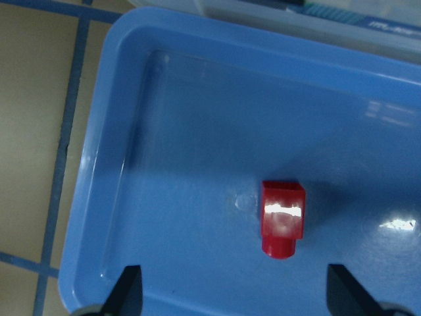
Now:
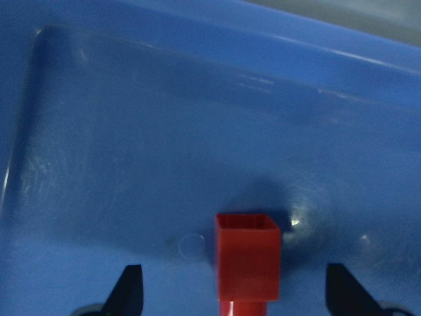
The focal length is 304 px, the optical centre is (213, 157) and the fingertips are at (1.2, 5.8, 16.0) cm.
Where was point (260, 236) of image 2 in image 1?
[292, 194]
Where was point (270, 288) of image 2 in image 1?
[297, 229]
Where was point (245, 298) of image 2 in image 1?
[279, 235]
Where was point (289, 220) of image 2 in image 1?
[319, 186]
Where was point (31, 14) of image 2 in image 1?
[146, 44]
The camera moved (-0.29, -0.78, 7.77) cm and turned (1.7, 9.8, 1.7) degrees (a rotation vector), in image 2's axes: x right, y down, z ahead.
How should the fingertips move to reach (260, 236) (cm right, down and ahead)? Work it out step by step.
Same point in image 1: (292, 194)
Lens distortion: small
With the camera's turn undone = (292, 194) rotated by (-1.7, -9.8, -1.7) degrees = (240, 200)
Parallax in y = 200 − 236 = -36 px
Pixels from centre = 200 − 157 = 43 px
Depth = (focal length × move down − pixels from centre × move ahead) / parallax = (304 × (-0.78) − 43 × 7.77) / (-36) = (-237.12 − 334.11) / (-36) = -571.23 / (-36) = 15.9 cm
Right of the camera = (x − centre x) × depth / focal length = (260 − 213) × 15.9 / 304 = 2.5 cm
Down from the camera = (y − centre y) × depth / focal length = (236 − 157) × 15.9 / 304 = 4.1 cm
Offset = (right, down, depth) − fingertips = (2.5, 4.1, 15.9) − (1.2, 5.8, 16.0) = (1.3, -1.7, -0.1) cm
If I closed now, would that point be between the fingertips? maybe
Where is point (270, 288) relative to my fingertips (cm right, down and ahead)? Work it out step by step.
Same point in image 1: (297, 229)
Lens distortion: small
With the camera's turn undone = (297, 229) rotated by (-1.7, -9.8, -1.7) degrees = (246, 234)
Parallax in y = 234 − 288 = -54 px
Pixels from centre = 234 − 157 = 77 px
Depth = (focal length × move down − pixels from centre × move ahead) / parallax = (304 × (-0.78) − 77 × 7.77) / (-54) = (-237.12 − 598.29) / (-54) = -835.41 / (-54) = 15.5 cm
Right of the camera = (x − centre x) × depth / focal length = (270 − 213) × 15.5 / 304 = 2.9 cm
Down from the camera = (y − centre y) × depth / focal length = (288 − 157) × 15.5 / 304 = 6.7 cm
Offset = (right, down, depth) − fingertips = (2.9, 6.7, 15.5) − (1.2, 5.8, 16.0) = (1.7, 0.9, -0.5) cm
If I closed now, would that point be between the fingertips? yes
